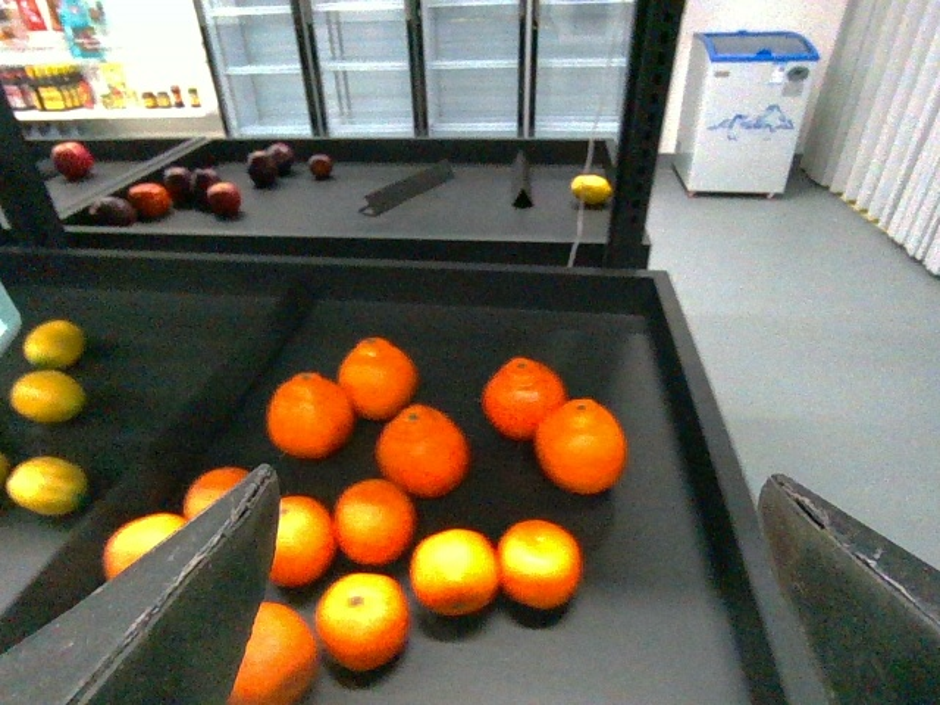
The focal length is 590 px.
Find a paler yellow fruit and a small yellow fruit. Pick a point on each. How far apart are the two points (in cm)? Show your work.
Paler yellow fruit: pixel (53, 345), depth: about 83.1 cm
Small yellow fruit: pixel (47, 485), depth: about 58.7 cm
Gap across the image: about 22.5 cm
Depth gap = 83.1 - 58.7 = 24.4 cm
Straight-line distance = sqrt(gap across the image^2 + depth gap^2) = sqrt(22.5^2 + 24.4^2) = 33.2 cm
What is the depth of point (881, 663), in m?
0.074
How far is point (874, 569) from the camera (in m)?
0.075
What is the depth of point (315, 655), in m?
0.446
